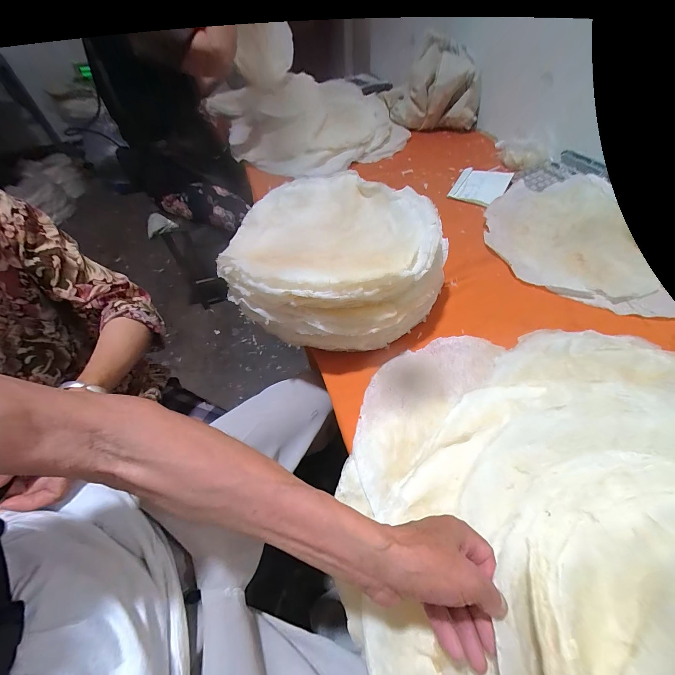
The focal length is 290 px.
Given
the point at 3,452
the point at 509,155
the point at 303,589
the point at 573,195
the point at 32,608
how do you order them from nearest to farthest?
the point at 3,452
the point at 32,608
the point at 573,195
the point at 303,589
the point at 509,155

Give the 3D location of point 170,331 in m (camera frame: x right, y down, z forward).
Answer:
(-0.725, -0.025, 1.249)

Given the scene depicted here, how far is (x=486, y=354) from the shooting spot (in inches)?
18.85

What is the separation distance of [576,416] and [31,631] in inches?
21.30

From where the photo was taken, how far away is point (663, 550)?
25.0 centimetres

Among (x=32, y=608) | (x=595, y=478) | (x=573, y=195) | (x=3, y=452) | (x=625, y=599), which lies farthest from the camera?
(x=573, y=195)

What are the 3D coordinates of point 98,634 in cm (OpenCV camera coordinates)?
(-19.6, 24.4, 23.6)

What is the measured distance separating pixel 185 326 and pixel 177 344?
0.109m

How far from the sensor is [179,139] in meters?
0.837

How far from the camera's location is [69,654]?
0.714 feet

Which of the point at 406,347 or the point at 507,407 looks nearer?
the point at 507,407

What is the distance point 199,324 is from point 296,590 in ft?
3.359

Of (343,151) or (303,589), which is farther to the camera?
(343,151)

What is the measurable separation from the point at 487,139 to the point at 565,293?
662 mm

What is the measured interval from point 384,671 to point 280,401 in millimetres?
338

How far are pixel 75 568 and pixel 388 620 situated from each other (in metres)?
0.297

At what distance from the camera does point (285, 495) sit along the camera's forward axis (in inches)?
9.03

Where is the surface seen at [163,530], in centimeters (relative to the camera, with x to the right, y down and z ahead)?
(-20.2, 22.4, 33.4)

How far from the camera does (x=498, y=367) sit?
18.20 inches

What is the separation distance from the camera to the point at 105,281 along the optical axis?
47.9 cm

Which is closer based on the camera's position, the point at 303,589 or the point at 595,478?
the point at 595,478

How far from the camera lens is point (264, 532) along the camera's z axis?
228mm

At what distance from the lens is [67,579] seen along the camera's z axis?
9.62 inches
